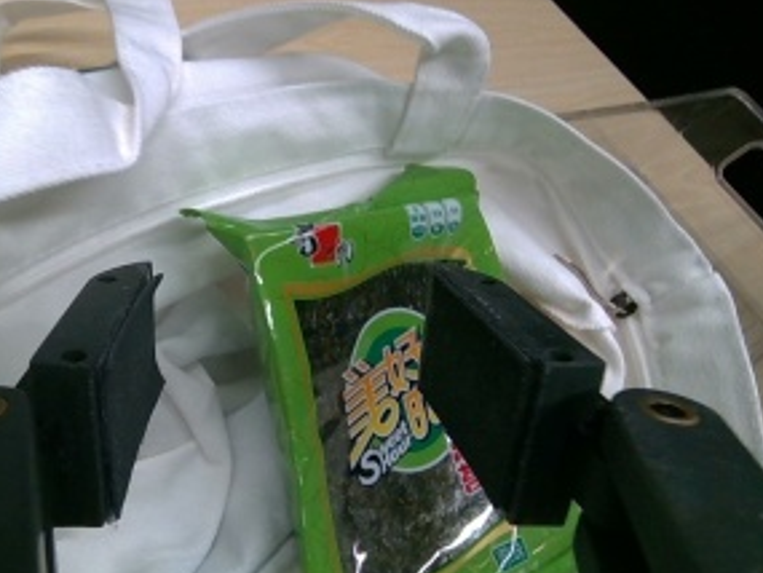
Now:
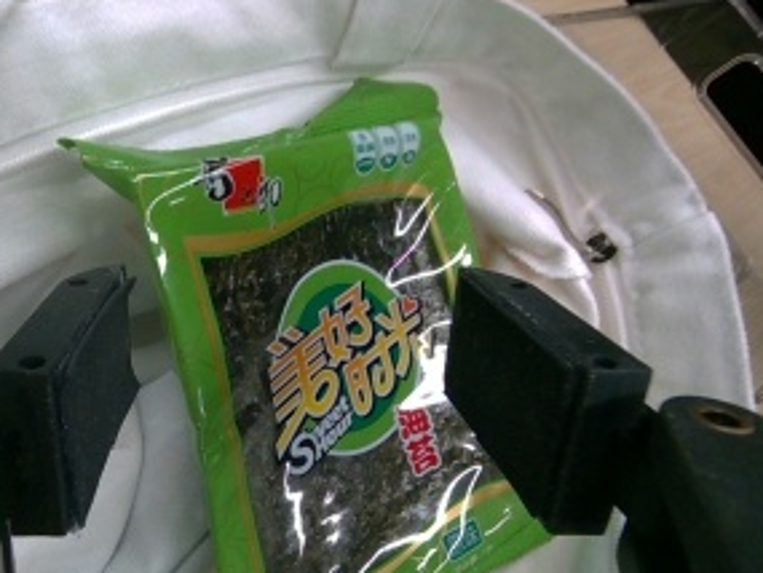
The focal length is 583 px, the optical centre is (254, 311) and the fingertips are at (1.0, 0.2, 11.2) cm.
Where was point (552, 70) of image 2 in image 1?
[570, 157]
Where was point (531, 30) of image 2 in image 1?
[550, 125]
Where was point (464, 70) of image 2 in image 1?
[496, 158]
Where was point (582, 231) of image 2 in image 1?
[605, 290]
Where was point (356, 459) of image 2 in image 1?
[415, 476]
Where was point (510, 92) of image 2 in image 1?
[535, 175]
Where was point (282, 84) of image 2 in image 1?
[347, 169]
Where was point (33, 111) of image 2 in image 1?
[164, 188]
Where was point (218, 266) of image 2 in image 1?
[305, 307]
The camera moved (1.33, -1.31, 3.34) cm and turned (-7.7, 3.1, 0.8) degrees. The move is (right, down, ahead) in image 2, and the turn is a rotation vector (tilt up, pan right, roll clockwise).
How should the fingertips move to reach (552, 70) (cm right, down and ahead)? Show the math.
Same point in image 1: (570, 157)
Lens distortion: small
Corrected for the turn = (570, 157) rotated by (7.7, -3.1, -0.8) degrees = (541, 71)
Parallax in x = 541 - 552 = -11 px
Pixels from centre = 541 - 254 = 287 px
Depth = (focal length · move right - pixels from centre · move ahead) / parallax = (583 · 1.33 - 287 · 3.34) / (-11) = (775.39 - 958.58) / (-11) = -183.19 / (-11) = 16.7 cm
Right of the camera = (x - centre x) · depth / focal length = (552 - 254) · 16.7 / 583 = 8.5 cm
Down from the camera = (y - centre y) · depth / focal length = (70 - 311) · 16.7 / 583 = -6.9 cm
Offset = (right, down, depth) - fingertips = (8.5, -6.9, 16.7) - (1.0, 0.2, 11.2) = (7.5, -7.1, 5.5) cm
Between the fingers? no
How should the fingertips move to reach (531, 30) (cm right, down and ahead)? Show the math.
Same point in image 1: (550, 125)
Lens distortion: small
Corrected for the turn = (550, 125) rotated by (7.7, -3.1, -0.8) degrees = (523, 36)
Parallax in x = 523 - 531 = -8 px, too small to triangulate
Depth ≈ 15.8 cm
Right of the camera = (x - centre x) · depth / focal length = (531 - 254) · 15.8 / 583 = 7.5 cm
Down from the camera = (y - centre y) · depth / focal length = (30 - 311) · 15.8 / 583 = -7.6 cm
Offset = (right, down, depth) - fingertips = (7.5, -7.6, 15.8) - (1.0, 0.2, 11.2) = (6.5, -7.8, 4.6) cm
Between the fingers? no
